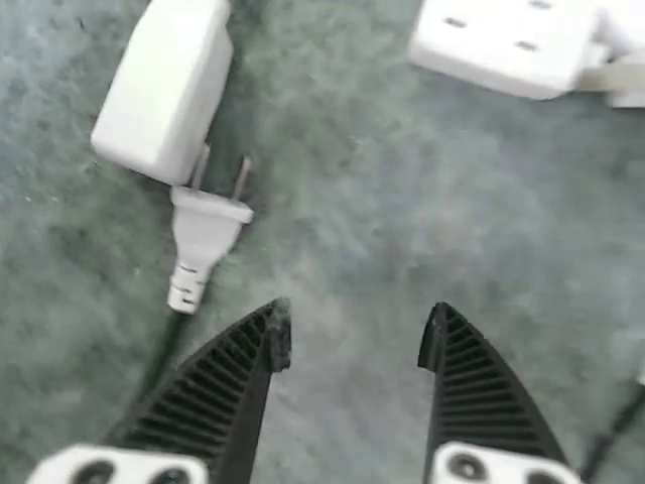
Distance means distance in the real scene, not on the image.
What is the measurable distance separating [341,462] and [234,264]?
0.252 feet

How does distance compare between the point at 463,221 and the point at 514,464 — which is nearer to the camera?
the point at 514,464

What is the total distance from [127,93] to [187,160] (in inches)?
1.00

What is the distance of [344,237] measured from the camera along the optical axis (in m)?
0.153

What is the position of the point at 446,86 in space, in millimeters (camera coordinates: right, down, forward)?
(38, -52, 151)

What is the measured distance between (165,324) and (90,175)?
2.15 inches

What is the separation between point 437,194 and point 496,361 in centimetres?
6.7

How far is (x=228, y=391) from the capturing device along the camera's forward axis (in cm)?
9.5

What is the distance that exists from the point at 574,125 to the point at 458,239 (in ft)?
0.179

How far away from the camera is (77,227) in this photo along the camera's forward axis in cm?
15.1

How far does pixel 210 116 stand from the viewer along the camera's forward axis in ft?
0.479

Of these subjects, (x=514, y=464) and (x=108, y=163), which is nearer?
(x=514, y=464)

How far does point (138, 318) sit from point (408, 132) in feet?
0.359

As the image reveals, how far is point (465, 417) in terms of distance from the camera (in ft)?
0.287

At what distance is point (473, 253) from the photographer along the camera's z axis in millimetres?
154

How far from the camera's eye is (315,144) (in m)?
0.152

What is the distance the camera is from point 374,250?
0.153m

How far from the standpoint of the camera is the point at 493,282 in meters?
0.155

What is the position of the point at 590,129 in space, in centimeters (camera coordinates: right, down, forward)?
(8.6, -3.8, 15.4)

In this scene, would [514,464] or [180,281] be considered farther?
[180,281]

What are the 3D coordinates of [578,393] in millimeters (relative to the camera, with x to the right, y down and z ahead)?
(84, 52, 157)
